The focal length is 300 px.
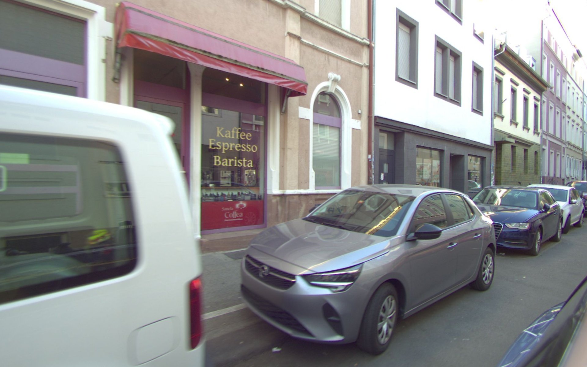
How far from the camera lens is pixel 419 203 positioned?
344cm

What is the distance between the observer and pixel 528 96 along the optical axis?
20.0m

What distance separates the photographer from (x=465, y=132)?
13169 millimetres

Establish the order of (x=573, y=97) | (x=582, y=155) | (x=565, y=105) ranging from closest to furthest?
(x=565, y=105), (x=573, y=97), (x=582, y=155)

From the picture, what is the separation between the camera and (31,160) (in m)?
1.09

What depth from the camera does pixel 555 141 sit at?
2449cm

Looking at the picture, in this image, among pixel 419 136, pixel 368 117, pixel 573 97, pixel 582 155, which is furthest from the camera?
pixel 582 155

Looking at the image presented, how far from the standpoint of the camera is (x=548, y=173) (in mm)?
23390

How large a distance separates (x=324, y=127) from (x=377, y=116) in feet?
6.14

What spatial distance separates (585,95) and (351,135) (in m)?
41.8

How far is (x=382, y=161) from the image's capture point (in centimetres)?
968

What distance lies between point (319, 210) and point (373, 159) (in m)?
5.13

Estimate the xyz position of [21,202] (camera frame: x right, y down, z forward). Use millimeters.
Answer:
(-908, 73, 1029)

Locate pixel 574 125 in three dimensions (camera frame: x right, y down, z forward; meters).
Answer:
(28.10, -5.15, 29.97)

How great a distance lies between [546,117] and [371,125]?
76.1 feet

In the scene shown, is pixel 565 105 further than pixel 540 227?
Yes

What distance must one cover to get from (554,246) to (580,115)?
35.7 m

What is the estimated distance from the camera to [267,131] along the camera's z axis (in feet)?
22.1

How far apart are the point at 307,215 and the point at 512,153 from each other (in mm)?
18359

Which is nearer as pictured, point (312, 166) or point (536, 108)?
point (312, 166)

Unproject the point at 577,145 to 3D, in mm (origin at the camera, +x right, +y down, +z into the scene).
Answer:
(29238, -3408, 30864)

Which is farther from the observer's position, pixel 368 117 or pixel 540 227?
pixel 368 117

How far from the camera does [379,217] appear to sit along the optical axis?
4.63 m
